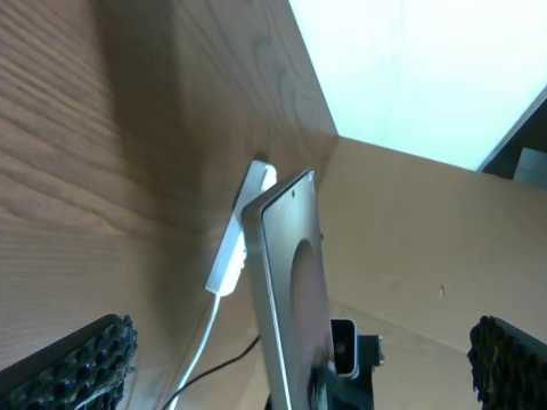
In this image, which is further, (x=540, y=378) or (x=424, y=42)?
(x=424, y=42)

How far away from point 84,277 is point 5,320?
2.56 inches

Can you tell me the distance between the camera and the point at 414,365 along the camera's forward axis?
0.812 m

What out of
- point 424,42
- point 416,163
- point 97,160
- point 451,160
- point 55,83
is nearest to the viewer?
point 55,83

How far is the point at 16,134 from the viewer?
24.2cm

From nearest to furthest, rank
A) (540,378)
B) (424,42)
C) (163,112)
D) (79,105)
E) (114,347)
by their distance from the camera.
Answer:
(540,378), (114,347), (79,105), (163,112), (424,42)

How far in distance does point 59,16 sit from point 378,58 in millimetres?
449

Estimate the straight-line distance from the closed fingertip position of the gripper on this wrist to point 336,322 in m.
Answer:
0.207

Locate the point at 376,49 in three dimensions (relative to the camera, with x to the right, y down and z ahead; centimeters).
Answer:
(15.4, -23.1, 53.8)

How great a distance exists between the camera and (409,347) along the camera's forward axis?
0.822 meters

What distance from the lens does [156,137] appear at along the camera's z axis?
1.174ft

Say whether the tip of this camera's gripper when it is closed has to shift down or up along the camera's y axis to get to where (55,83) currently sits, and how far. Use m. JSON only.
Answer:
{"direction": "up", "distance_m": 0.113}

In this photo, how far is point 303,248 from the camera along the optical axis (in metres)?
0.179

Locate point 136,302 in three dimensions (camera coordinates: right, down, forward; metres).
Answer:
(-0.147, 0.105, 0.411)

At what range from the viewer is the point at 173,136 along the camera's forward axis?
38.0 centimetres

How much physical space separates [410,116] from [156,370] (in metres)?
0.618

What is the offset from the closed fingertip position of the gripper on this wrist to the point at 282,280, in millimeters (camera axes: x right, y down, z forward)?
(-3, -2, 59)

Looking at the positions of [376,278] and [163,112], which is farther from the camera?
[376,278]

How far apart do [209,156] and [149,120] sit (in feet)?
0.380

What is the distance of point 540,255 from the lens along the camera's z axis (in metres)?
0.762

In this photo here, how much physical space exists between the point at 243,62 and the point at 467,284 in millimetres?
690

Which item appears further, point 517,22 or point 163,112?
point 517,22

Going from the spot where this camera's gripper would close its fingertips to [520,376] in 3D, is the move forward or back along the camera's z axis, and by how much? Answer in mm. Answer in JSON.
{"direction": "back", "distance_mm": 19}

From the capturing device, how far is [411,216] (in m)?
0.882

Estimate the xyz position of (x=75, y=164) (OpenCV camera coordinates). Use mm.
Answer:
(-147, -30, 288)

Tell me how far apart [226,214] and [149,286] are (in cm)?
15.6

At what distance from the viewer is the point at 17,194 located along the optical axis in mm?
256
